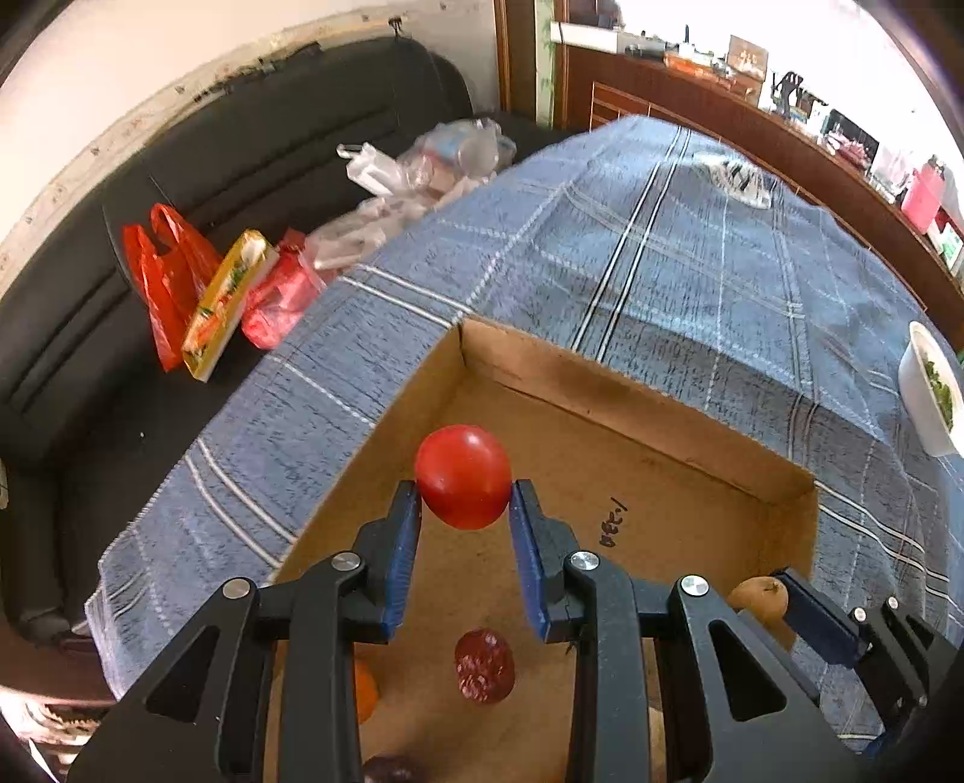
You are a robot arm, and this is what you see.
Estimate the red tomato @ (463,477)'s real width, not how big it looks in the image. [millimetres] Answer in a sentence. A gripper closing on the red tomato @ (463,477) needs an opening of about 29 millimetres.
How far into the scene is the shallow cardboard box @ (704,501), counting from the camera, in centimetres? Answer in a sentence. The range from the camera to the shallow cardboard box @ (704,501) is 15.1 centimetres.
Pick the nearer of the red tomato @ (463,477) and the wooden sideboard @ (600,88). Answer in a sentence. Measured from the camera, the closer of the red tomato @ (463,477) and the wooden sideboard @ (600,88) is the red tomato.
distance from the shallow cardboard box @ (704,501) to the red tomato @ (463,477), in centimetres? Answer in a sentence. The vector from the shallow cardboard box @ (704,501) to the red tomato @ (463,477) has a length of 13.0 centimetres.
